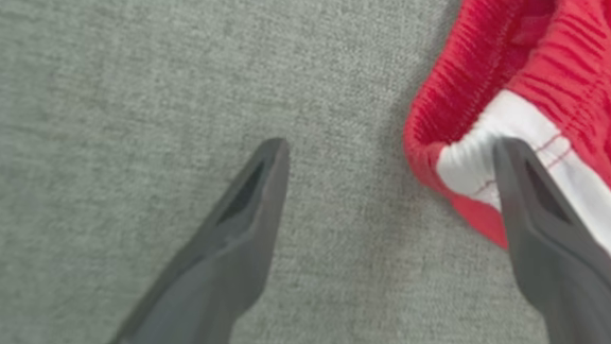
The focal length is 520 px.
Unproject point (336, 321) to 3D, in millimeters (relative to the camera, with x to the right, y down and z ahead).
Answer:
(7, 30, 113)

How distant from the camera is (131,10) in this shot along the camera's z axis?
0.098 m

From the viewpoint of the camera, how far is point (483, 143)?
0.327 feet

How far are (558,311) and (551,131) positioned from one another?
4.4 cm

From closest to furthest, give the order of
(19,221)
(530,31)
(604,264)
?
1. (604,264)
2. (19,221)
3. (530,31)

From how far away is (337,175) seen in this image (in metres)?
0.110

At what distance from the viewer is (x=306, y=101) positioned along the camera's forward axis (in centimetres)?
10.7

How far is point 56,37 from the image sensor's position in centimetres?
9.5

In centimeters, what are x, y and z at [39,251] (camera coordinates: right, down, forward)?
(-4.5, 1.3, 9.7)

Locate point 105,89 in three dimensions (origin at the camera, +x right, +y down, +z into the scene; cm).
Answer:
(-3.6, -1.5, 9.7)

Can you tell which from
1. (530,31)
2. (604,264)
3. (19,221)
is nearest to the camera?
(604,264)

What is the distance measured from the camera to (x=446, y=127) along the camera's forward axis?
11.5 centimetres

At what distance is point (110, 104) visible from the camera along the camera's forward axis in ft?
0.321

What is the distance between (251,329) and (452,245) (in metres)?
0.047

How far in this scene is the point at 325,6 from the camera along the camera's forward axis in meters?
0.107

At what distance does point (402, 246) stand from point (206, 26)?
0.202 feet

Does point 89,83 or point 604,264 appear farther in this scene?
point 89,83

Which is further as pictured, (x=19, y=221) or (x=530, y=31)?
(x=530, y=31)

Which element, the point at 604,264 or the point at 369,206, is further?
the point at 369,206

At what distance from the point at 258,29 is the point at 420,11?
0.038 meters

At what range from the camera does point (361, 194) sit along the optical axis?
4.40 inches
